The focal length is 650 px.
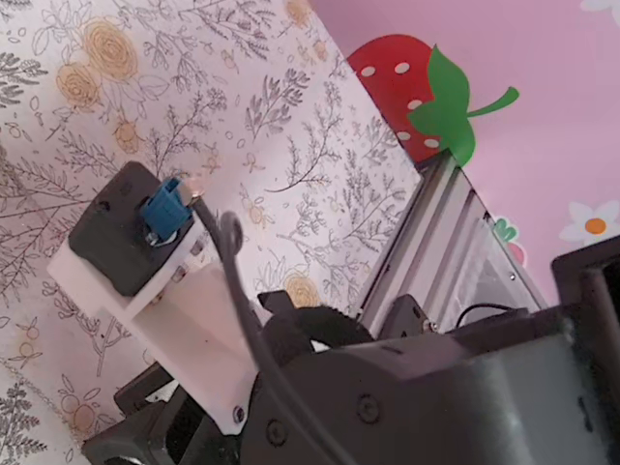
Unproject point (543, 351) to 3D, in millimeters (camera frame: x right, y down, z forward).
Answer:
(53, 27, 156)

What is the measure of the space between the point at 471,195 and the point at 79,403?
0.500 meters

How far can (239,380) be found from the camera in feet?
0.721

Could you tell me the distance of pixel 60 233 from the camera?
336mm

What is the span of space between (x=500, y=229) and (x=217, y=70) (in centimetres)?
38.7

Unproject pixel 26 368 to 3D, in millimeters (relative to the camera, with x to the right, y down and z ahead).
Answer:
(-140, 63, 299)

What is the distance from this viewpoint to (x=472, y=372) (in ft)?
0.467

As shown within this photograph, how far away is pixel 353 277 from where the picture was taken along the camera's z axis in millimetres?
521

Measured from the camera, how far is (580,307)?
175 mm

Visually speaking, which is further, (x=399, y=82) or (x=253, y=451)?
(x=399, y=82)

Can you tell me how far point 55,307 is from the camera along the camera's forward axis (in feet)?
1.049

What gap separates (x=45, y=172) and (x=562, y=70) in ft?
1.525

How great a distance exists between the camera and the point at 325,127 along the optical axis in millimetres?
552

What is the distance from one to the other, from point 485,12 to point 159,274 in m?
0.480

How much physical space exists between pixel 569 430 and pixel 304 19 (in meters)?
0.484

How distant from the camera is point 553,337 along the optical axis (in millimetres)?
163

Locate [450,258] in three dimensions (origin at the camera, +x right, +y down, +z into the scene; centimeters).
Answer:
(12.8, 2.7, 63.6)

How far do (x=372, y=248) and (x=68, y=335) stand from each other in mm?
294

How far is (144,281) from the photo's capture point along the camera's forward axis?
21.6 cm
